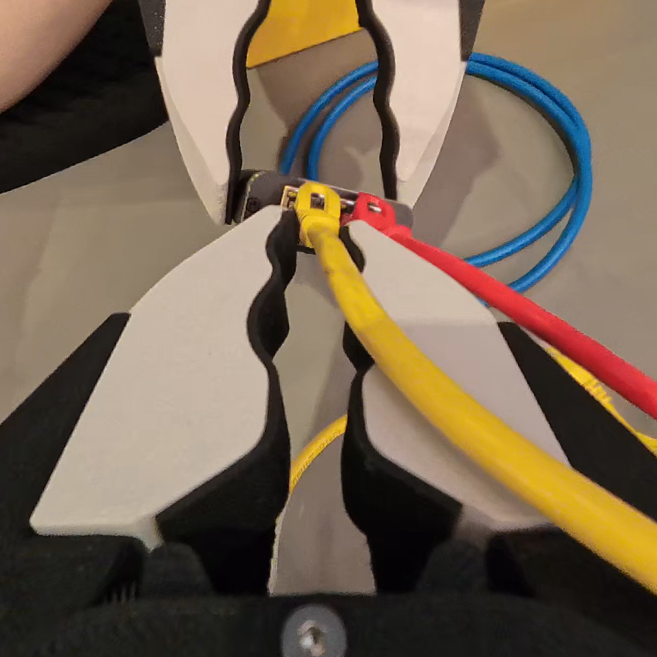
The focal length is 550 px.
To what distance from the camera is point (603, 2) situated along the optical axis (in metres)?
0.31

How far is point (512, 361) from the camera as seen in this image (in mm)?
88

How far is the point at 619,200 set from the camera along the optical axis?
26.9 cm

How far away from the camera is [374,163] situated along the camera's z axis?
0.30 metres

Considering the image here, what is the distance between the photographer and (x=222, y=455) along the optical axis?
0.07 m
